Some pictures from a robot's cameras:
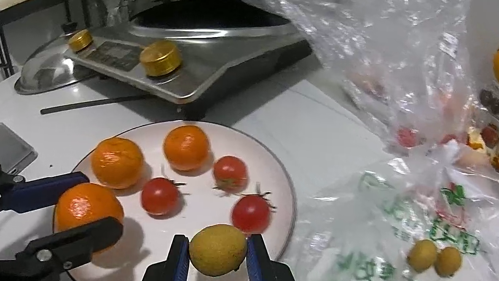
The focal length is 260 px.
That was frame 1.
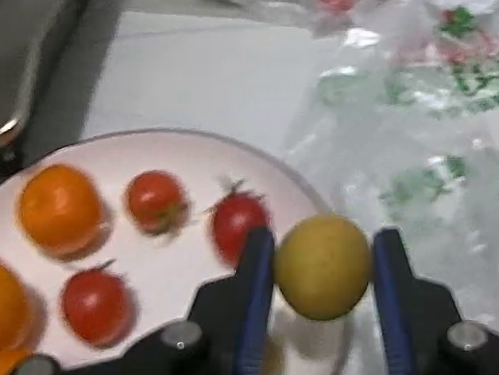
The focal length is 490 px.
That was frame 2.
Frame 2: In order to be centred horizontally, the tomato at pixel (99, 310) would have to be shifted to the right.
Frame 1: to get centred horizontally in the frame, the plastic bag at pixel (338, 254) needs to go left.
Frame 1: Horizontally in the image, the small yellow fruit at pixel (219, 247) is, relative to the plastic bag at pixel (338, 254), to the left.
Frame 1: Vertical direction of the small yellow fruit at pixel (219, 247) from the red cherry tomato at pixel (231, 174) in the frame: down
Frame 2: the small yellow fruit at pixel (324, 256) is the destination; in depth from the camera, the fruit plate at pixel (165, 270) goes closer
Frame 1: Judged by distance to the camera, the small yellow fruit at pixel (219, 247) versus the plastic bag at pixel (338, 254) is closer.
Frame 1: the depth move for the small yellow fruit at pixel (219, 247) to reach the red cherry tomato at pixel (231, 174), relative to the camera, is farther
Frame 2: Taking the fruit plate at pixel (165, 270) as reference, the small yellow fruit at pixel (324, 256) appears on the right side in the photo.
